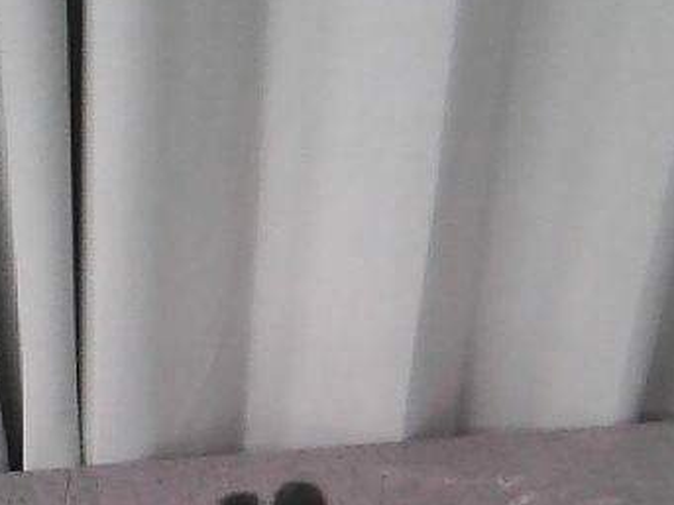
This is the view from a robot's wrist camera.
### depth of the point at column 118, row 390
65.6 cm

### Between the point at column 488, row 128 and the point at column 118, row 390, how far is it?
30.4 cm

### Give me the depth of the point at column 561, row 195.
67.4 cm

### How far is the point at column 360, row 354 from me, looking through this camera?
69.4 cm

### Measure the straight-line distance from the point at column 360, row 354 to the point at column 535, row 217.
15.4 cm

